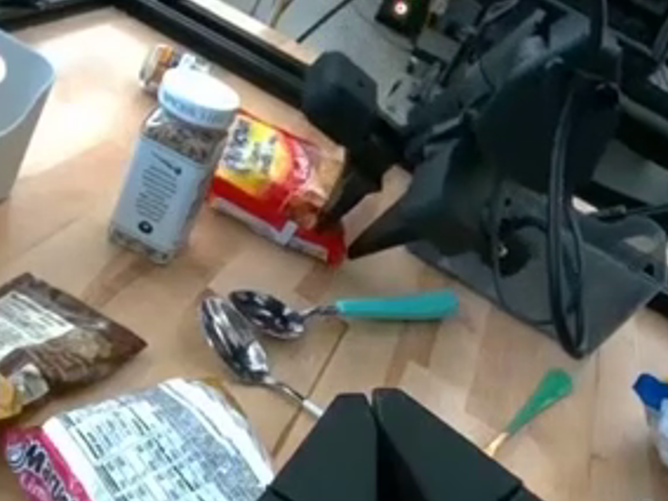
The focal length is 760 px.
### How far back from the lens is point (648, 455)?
Somewhere near 52.2 cm.

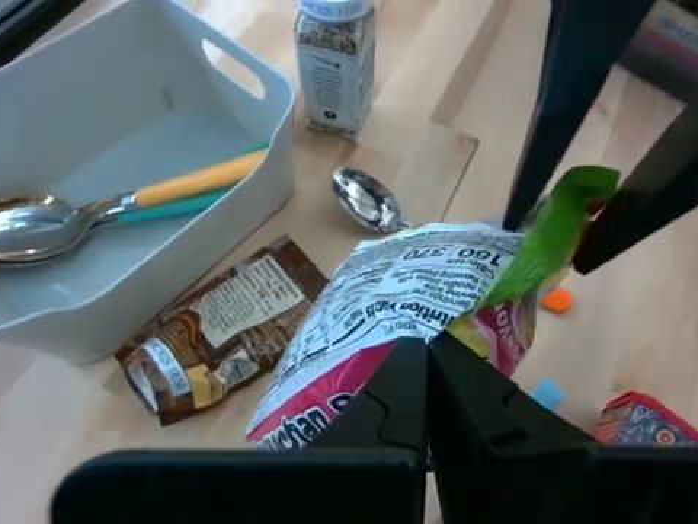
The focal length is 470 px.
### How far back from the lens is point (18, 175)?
Somewhere near 30.5 cm.

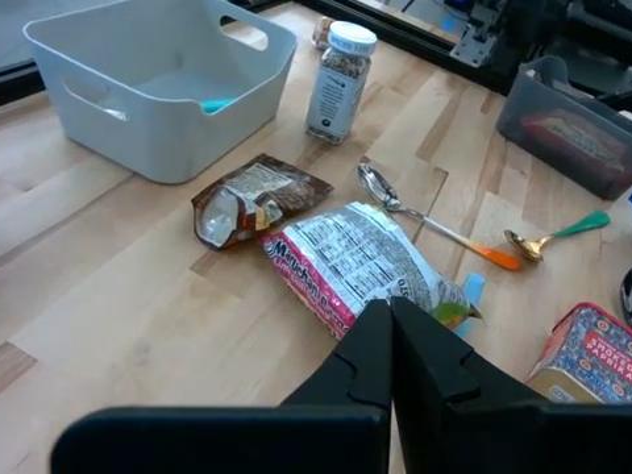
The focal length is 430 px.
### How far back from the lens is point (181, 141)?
Somewhere near 32.8 cm.

